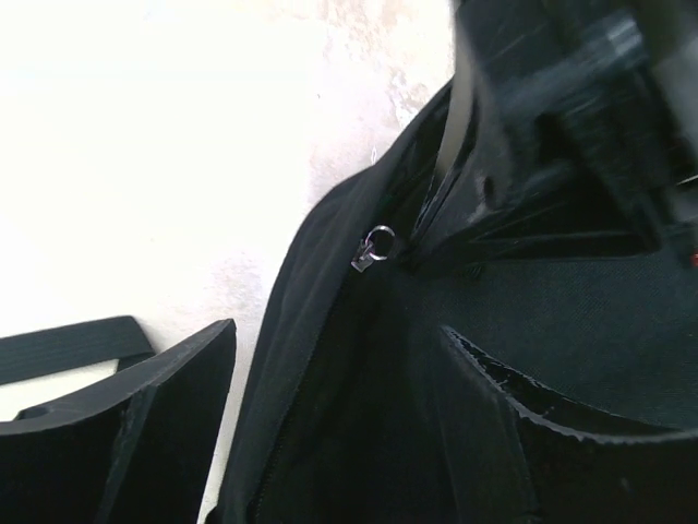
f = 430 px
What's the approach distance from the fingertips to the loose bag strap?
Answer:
1.5 inches.
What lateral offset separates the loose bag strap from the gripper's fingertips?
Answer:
5.8 inches to the left.
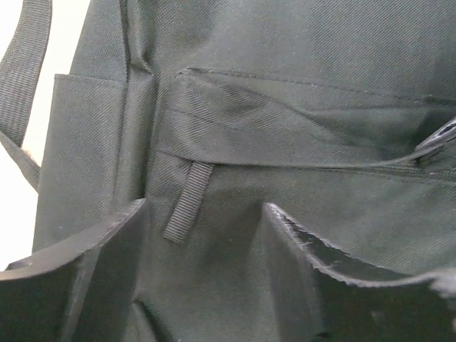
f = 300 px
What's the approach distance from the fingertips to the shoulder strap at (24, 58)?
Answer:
4.0 inches.
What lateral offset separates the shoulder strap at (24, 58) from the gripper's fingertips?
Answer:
4.8 inches to the left.
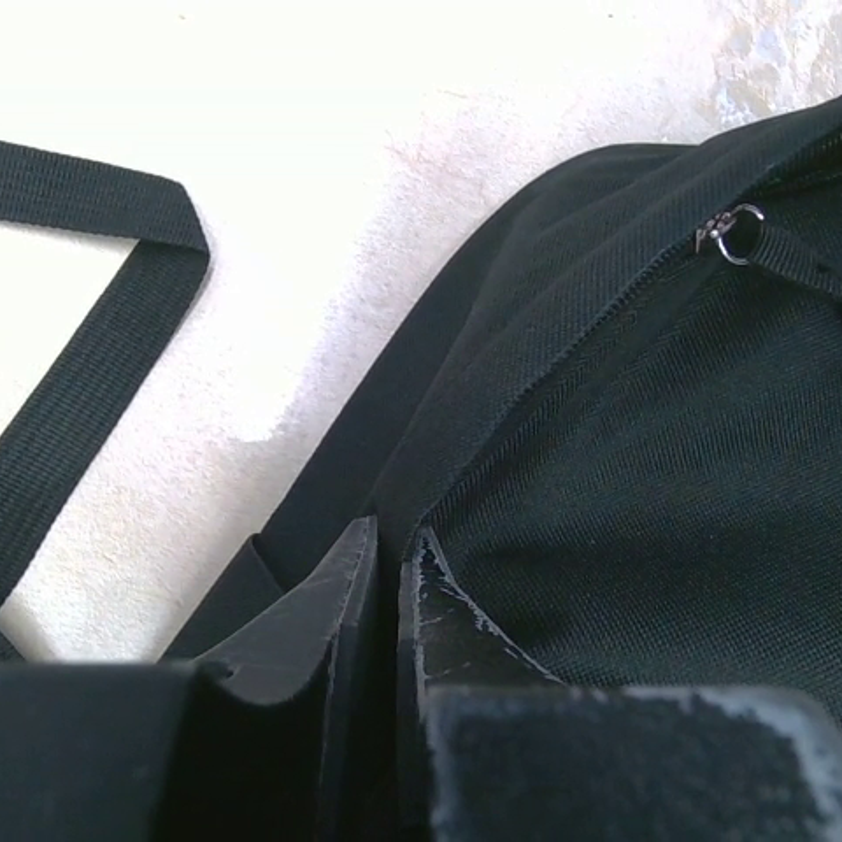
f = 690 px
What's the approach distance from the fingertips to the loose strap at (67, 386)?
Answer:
2.7 inches.
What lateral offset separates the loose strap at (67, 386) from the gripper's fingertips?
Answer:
4.0 inches to the left.
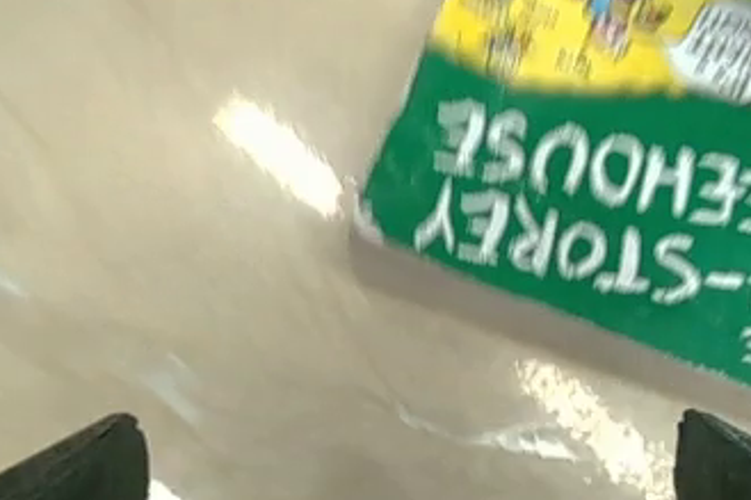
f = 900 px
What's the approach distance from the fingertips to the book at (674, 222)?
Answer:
2.9 inches.
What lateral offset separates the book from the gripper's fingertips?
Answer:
2.4 inches to the right.
